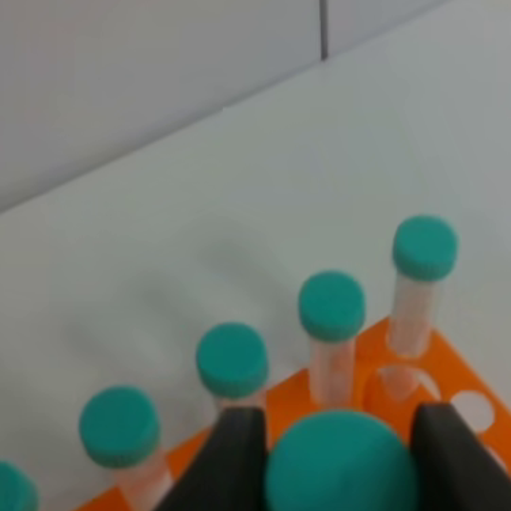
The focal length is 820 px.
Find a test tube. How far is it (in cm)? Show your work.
Position in the image: (337, 498)
Opposite edges: (265, 498), (417, 498)
Apparent span = 417 - 265 = 152 px
Actual span ≈ 1.9 cm
Distance = focal length · actual span / apparent span = 820 · 1.9 / 152 = 10.2 cm
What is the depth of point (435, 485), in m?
0.102
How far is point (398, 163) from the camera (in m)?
0.472
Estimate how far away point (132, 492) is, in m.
0.243
